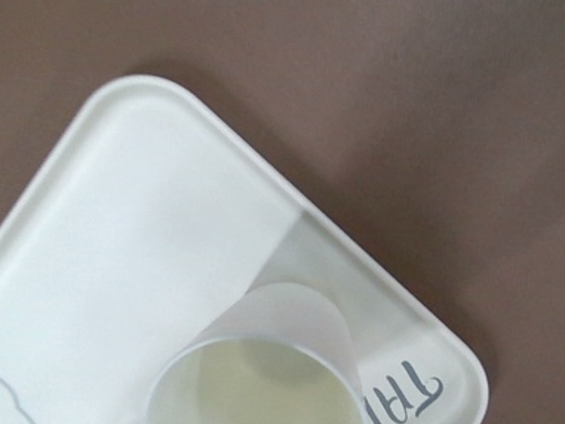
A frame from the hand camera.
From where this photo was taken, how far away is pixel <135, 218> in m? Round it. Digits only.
0.26
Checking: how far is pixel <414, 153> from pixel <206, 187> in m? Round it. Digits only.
0.09
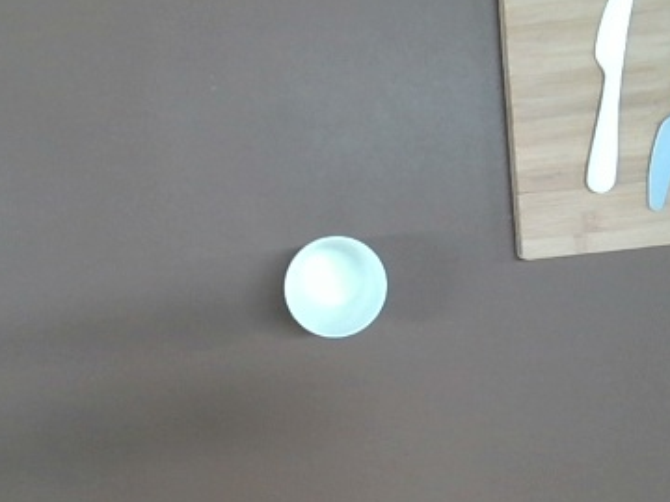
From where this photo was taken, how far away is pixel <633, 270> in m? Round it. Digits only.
0.63
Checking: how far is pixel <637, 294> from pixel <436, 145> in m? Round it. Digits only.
0.21
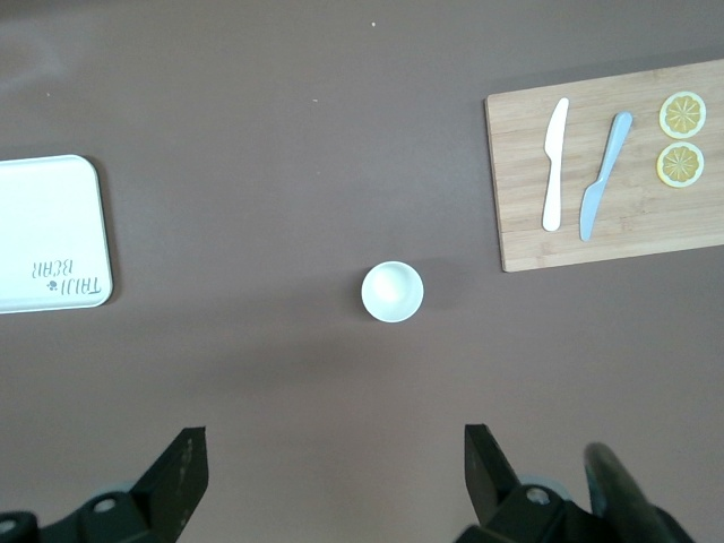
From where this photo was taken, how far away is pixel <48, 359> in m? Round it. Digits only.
0.66
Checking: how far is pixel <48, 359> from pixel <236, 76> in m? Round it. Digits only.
0.51
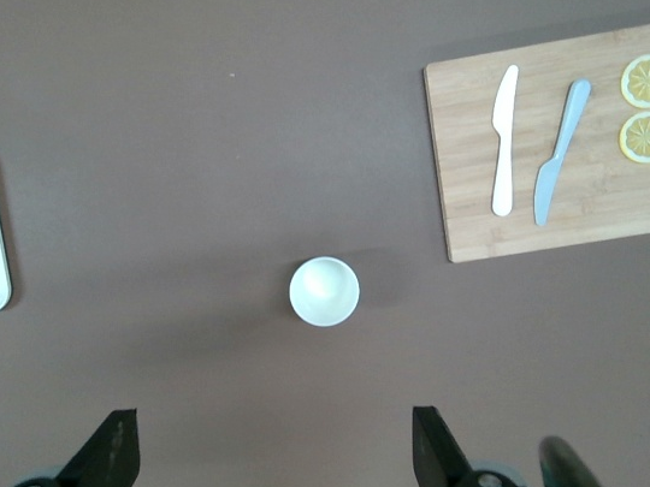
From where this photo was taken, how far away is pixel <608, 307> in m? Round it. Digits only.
0.59
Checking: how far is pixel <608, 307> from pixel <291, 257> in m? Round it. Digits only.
0.40
